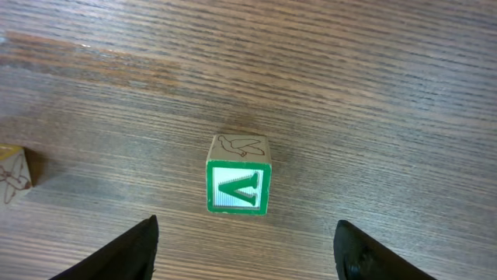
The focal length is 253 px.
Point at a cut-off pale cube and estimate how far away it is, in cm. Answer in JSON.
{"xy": [11, 175], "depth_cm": 14.0}
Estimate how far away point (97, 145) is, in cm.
14.4
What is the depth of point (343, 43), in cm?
11.9
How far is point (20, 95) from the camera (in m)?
0.133
